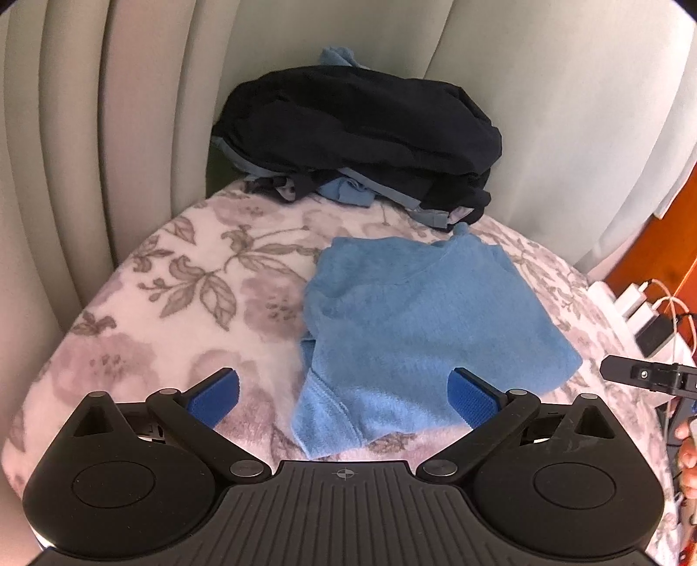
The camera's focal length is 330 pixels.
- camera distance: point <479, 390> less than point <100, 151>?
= Yep
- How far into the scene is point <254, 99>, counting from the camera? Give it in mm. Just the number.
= 331
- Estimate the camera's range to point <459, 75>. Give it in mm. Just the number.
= 365
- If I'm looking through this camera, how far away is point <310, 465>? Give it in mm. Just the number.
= 62
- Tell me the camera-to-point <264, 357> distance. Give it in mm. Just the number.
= 196
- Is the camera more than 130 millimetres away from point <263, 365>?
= Yep
